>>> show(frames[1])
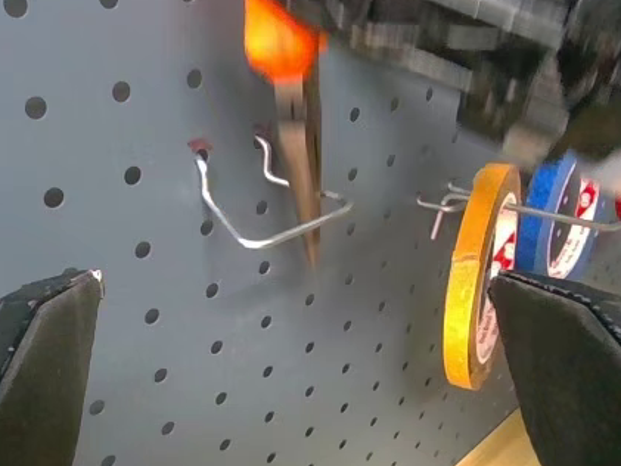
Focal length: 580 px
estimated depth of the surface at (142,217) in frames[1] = 17.2 centimeters
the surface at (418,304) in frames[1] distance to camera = 30.2 centimeters
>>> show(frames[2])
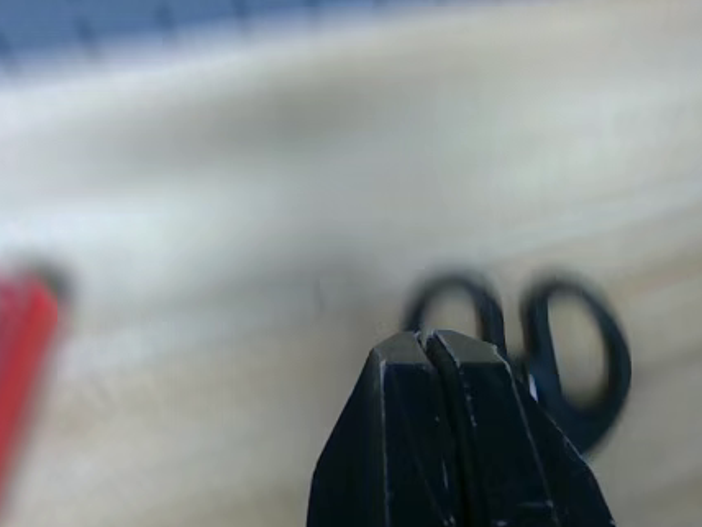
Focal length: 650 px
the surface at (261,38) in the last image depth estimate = 22.1 centimeters
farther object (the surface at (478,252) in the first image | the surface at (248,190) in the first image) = The surface at (478,252) in the first image
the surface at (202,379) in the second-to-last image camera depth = 21.0 centimeters
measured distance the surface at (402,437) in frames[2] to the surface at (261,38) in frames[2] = 18.1 centimeters
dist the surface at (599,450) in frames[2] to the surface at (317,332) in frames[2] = 8.4 centimeters
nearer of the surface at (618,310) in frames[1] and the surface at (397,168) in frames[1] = The surface at (618,310) in frames[1]
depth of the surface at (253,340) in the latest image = 17.5 centimeters
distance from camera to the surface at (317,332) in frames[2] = 17.8 centimeters
